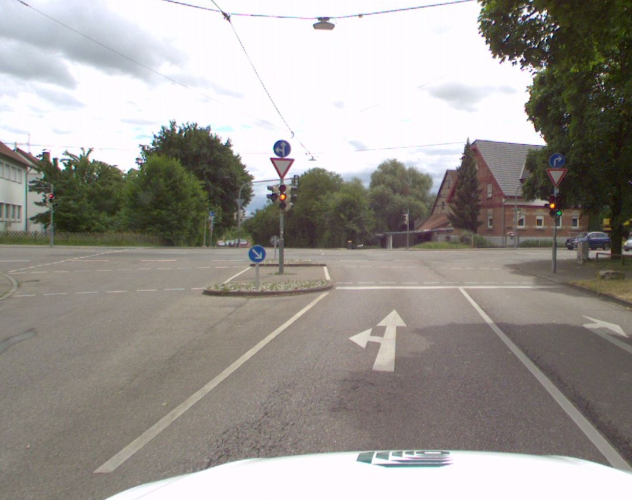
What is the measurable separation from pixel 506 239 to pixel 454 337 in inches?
1700

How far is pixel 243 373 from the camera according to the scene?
628 centimetres

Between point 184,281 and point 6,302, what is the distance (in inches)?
195

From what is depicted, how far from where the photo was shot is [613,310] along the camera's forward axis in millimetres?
11028

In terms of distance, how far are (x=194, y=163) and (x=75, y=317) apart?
58.7 meters

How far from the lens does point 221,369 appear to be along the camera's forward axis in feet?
21.3

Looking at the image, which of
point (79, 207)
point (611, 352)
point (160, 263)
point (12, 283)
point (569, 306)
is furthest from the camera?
point (79, 207)

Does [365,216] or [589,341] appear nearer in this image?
[589,341]

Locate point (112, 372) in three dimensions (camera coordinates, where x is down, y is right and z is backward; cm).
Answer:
(130, -214, -662)

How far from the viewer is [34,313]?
1177 cm

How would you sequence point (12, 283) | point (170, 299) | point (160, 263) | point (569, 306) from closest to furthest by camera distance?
1. point (569, 306)
2. point (170, 299)
3. point (12, 283)
4. point (160, 263)

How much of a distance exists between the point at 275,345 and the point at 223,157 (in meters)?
60.9

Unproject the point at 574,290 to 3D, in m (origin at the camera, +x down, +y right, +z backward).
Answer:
(1.12, 7.22, -15.02)

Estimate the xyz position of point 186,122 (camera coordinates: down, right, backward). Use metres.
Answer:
(-14.42, -14.27, -67.68)

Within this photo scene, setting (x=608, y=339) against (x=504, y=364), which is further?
(x=608, y=339)

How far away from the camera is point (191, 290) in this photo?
50.4ft

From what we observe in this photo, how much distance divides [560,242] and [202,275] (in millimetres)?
42633

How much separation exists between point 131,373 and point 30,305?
766 centimetres

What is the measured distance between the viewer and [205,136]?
67925 millimetres

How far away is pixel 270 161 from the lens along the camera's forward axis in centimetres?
1902

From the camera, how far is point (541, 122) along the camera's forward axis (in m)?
26.6

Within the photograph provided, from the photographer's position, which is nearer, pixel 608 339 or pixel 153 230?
pixel 608 339

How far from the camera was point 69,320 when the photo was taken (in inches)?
421
